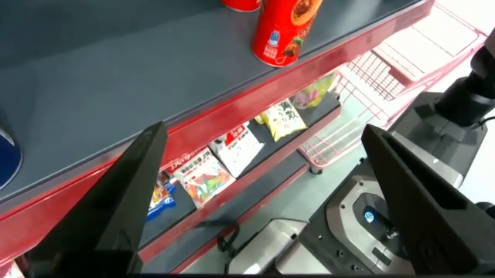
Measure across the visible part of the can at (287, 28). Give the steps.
True size ≈ 6.1 cm
Opposite edges: (259, 16), (306, 37)
Apparent size = sqrt((306 - 259)^2 + (37 - 16)^2) = 51 px
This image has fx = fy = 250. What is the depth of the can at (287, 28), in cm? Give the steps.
Distance from the camera = focal length * true size / apparent size = 250 * 6.1 / 51 = 29.9 cm
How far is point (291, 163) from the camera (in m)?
1.234
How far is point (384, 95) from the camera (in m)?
0.833
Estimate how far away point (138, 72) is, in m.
0.282
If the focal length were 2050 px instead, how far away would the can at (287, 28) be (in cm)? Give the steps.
Distance from the camera = focal length * true size / apparent size = 2050 * 6.1 / 51 = 245.2 cm
